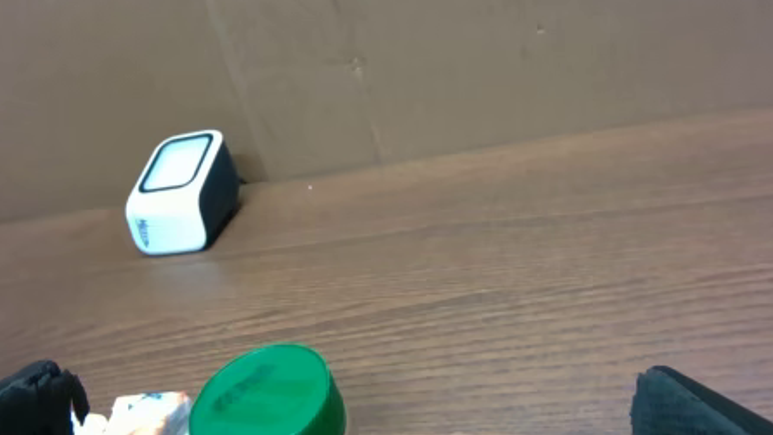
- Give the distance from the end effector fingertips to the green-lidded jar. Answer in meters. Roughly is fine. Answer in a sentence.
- The green-lidded jar is 0.15 meters away.
